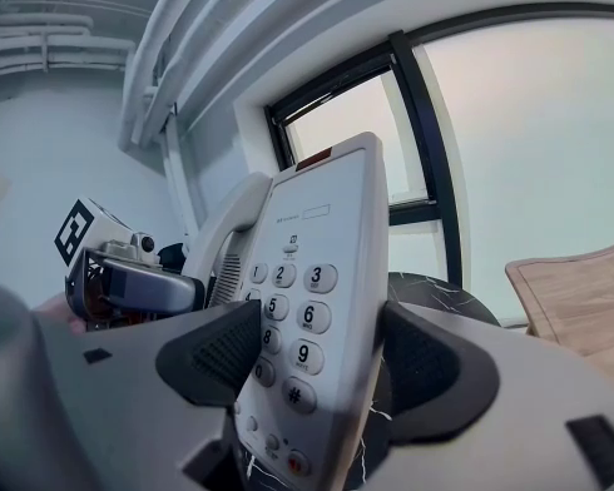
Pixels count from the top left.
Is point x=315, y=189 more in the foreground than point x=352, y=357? nope
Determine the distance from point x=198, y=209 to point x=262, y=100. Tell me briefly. Point x=198, y=209 and point x=262, y=100 sit about 41.1 inches from each other.
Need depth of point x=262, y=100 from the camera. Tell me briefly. Seen from the camera, point x=262, y=100 lies at a depth of 38.8 inches.
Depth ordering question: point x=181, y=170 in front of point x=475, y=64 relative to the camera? nope
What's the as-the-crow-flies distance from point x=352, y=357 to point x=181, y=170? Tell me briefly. Measured point to point, point x=352, y=357 and point x=181, y=170 are 65.0 inches apart.
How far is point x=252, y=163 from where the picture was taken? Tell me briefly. Point x=252, y=163 is at a depth of 40.7 inches.
